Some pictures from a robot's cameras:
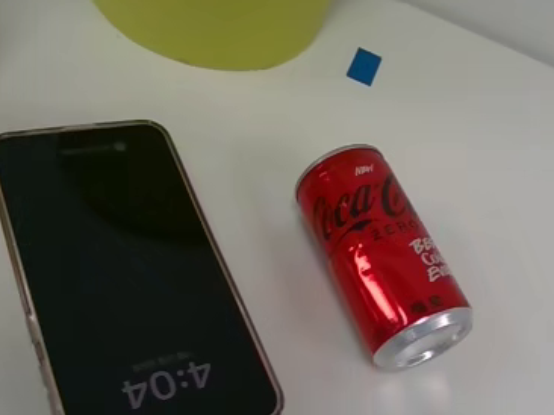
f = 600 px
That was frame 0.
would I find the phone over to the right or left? Left
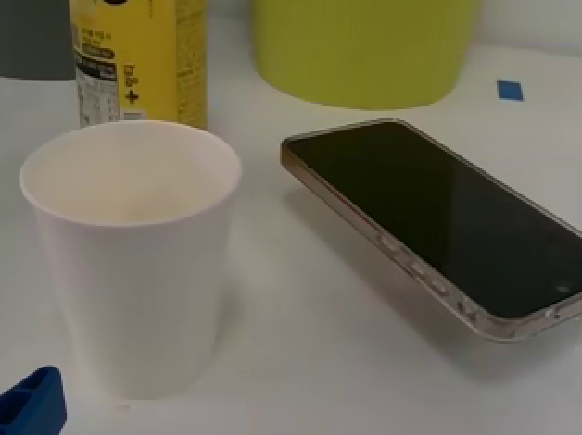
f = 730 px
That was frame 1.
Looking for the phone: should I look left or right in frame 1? Right
